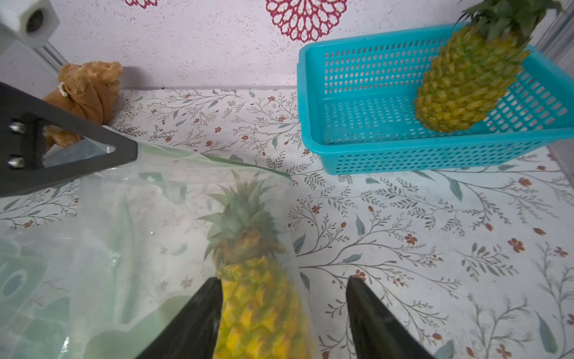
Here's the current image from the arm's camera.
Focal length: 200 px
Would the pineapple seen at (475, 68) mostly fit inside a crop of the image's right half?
yes
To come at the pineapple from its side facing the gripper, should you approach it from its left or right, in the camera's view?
left
